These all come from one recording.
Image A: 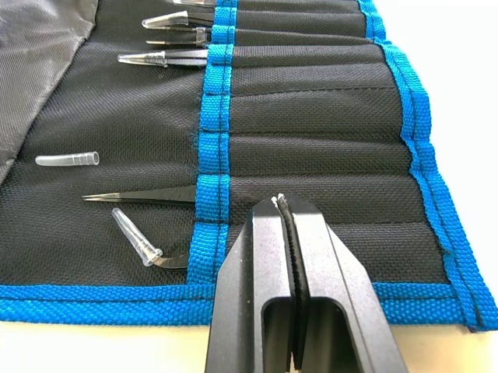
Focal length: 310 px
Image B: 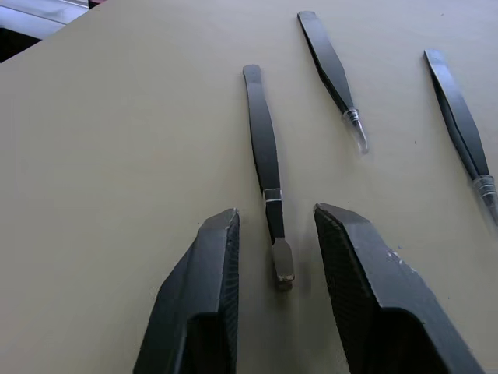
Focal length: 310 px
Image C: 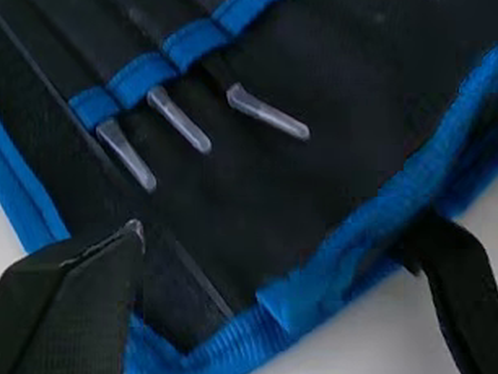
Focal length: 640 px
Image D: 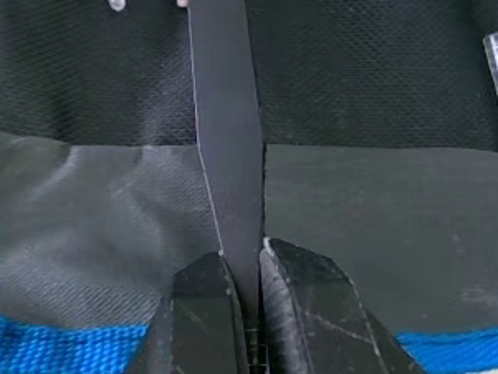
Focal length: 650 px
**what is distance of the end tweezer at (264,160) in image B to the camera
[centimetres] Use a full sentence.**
The distance between the lens and the end tweezer at (264,160) in image B is 11.6 cm.

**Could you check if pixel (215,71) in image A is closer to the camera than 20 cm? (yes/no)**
Yes.

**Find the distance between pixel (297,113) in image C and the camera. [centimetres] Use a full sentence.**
As far as I can tell, pixel (297,113) in image C is 15.4 cm from the camera.

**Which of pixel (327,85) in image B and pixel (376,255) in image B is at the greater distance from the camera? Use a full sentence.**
Out of pixel (327,85) in image B and pixel (376,255) in image B, the one further from the camera is pixel (327,85) in image B.

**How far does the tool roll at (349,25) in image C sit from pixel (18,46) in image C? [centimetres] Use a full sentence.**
The distance from pixel (18,46) in image C to the tool roll at (349,25) in image C is 9.5 cm.

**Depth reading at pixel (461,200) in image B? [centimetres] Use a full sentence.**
Pixel (461,200) in image B appears at a camera distance of 11.2 cm.

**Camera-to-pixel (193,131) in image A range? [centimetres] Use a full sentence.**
The estimated depth of pixel (193,131) in image A from the camera is 12.2 cm.

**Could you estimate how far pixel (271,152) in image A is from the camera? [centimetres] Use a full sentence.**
Along the camera's viewing axis, pixel (271,152) in image A is 11.6 cm out.

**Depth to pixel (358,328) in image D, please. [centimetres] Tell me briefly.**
The depth of pixel (358,328) in image D is 7.2 cm.

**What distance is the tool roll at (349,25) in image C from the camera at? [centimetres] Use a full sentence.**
The camera is separated from the tool roll at (349,25) in image C by 16.4 cm.

